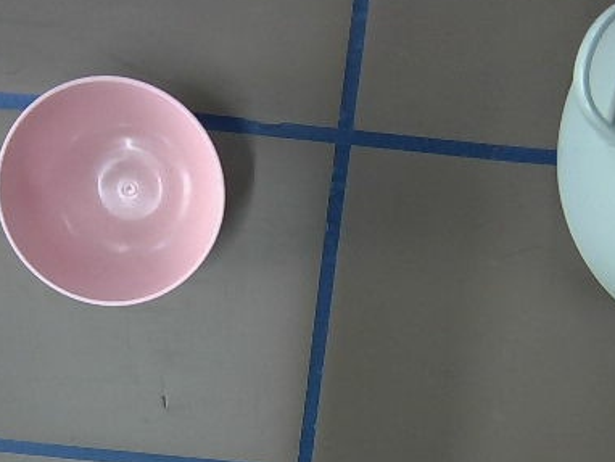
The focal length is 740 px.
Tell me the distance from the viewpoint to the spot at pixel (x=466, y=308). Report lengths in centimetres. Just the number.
50.5

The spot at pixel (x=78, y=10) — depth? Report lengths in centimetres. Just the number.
47.4

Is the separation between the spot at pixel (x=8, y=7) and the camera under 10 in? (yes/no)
no

